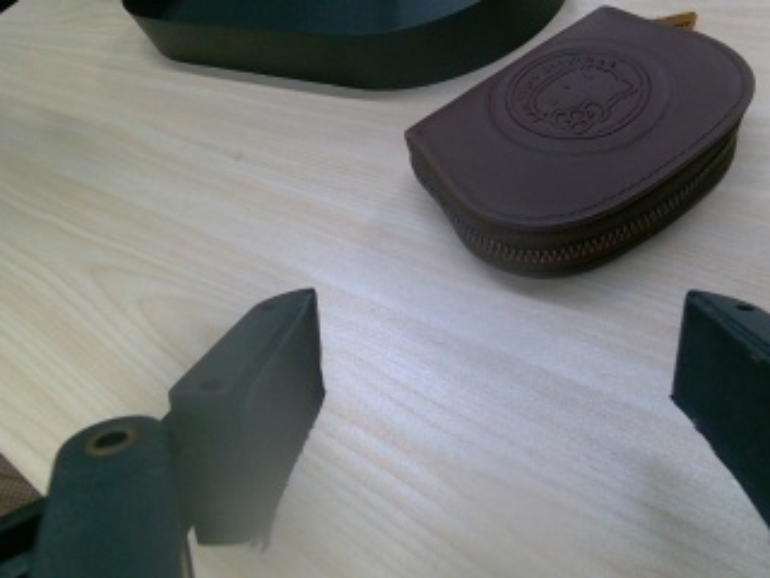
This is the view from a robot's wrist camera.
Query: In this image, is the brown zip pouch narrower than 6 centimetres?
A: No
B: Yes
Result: A
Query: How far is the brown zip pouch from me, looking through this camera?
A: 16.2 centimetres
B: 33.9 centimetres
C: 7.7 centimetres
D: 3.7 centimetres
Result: A
